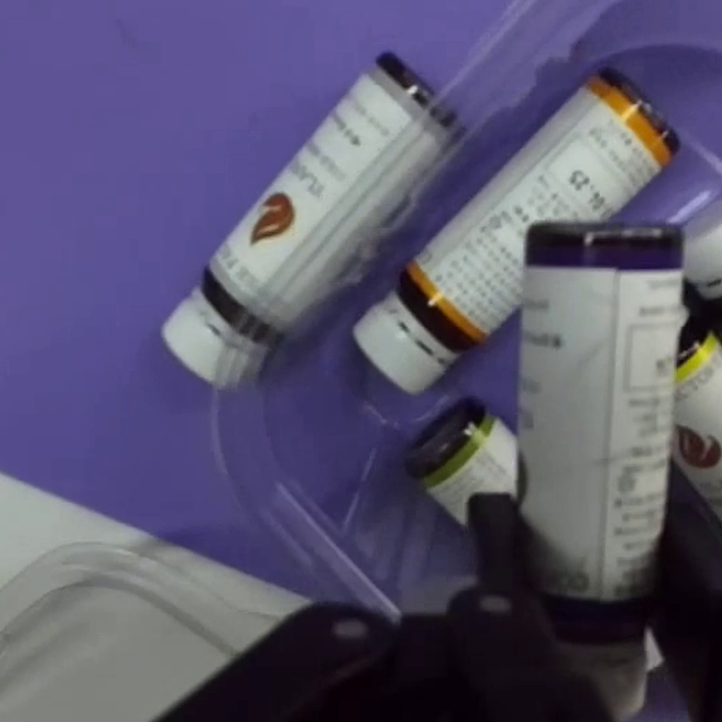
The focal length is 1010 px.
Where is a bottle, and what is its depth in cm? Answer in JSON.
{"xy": [600, 150], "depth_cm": 19.9}
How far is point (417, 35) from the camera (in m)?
0.217
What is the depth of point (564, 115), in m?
0.201
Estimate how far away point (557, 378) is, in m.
0.152
